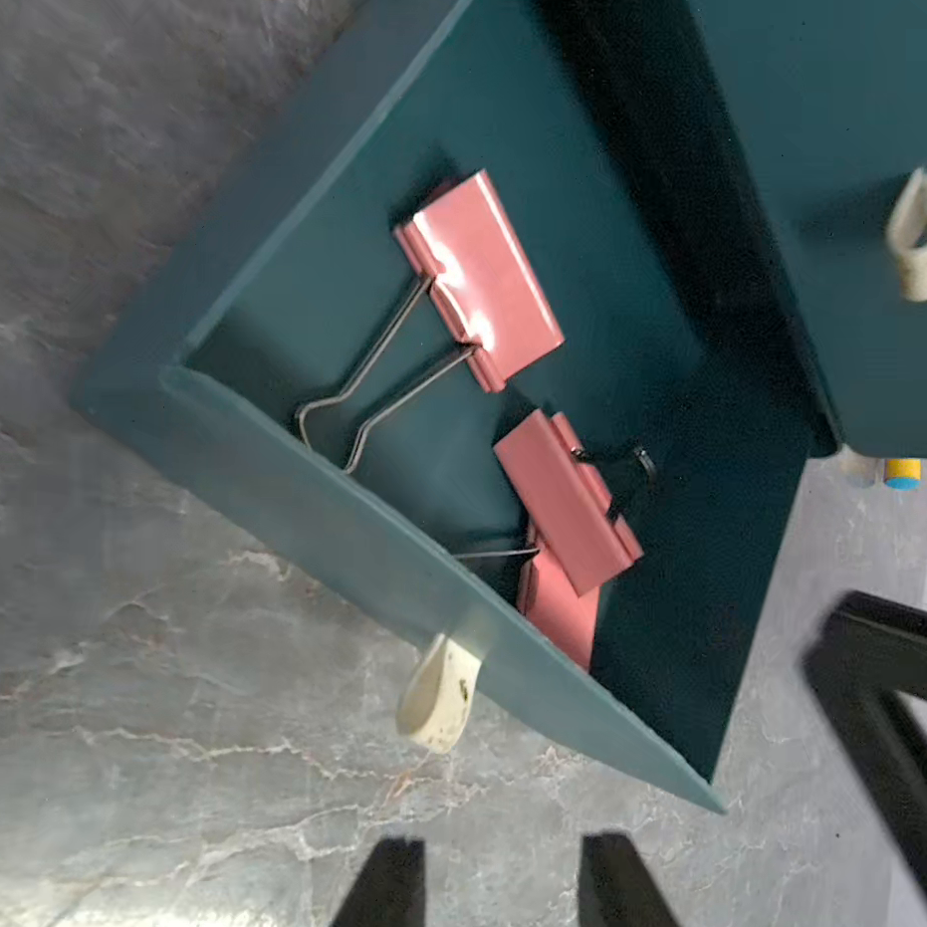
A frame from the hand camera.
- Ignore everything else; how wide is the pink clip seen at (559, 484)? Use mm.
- 24 millimeters.
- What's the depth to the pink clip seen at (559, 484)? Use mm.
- 201 millimeters.
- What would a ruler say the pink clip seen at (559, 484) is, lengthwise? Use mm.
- 52 millimeters.
